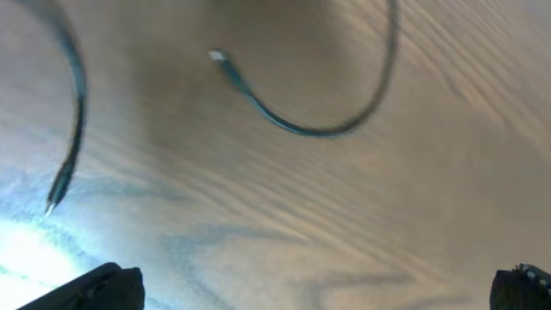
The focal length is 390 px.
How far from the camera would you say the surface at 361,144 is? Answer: Roughly 32.8 centimeters
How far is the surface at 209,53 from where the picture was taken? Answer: Roughly 28.4 centimeters
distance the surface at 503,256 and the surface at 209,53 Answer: Roughly 35.7 centimeters
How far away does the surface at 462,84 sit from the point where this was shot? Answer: Roughly 36.7 centimeters
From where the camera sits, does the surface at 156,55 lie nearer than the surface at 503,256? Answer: Yes
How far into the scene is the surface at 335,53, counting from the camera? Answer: Roughly 31.8 centimeters
